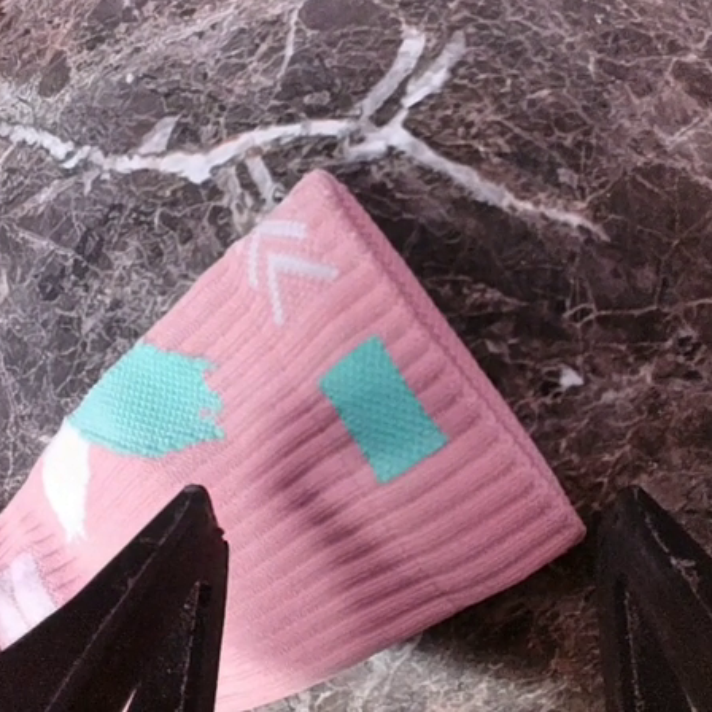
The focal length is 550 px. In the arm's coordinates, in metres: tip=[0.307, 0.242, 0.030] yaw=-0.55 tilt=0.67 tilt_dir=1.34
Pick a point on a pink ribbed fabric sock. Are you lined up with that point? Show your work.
Pink ribbed fabric sock: pixel (305, 386)
Going straight down, the gripper lands at: (426, 508)
Offset right in the image: about -0.023 m
Offset up in the image: about 0.020 m
Image right, in the arm's axes = (cos(yaw), sin(yaw)) = (cos(-0.55), sin(-0.55)) = (0.853, -0.523)
Image up, in the arm's axes = (-sin(yaw), cos(yaw)) = (0.523, 0.853)
Move = offset right * image right + offset up * image up = -0.023 * (0.853, -0.523) + 0.020 * (0.523, 0.853) = (-0.009, 0.029) m
Target = tip + move = (0.307, 0.242) + (-0.009, 0.029) = (0.298, 0.271) m
Distance to move = sqrt((-0.009)^2 + 0.029^2) = 0.030 m
Lined up (within 0.02 m)? 0.030 >= 0.02, so no
